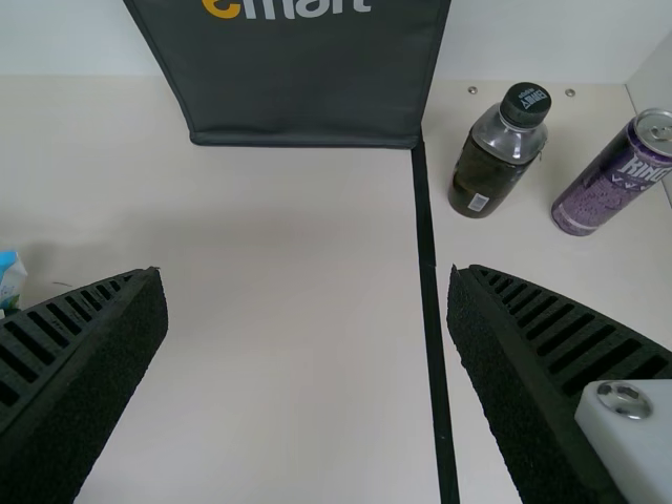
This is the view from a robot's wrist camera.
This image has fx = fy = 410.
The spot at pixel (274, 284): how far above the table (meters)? 0.000 meters
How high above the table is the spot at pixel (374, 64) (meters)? 0.125 meters
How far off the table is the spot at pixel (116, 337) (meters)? 0.345 meters
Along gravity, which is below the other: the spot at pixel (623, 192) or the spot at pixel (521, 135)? The spot at pixel (623, 192)
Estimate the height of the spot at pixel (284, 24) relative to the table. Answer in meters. 0.169 meters
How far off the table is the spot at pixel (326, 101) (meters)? 0.071 meters
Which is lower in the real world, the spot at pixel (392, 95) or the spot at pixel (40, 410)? The spot at pixel (392, 95)
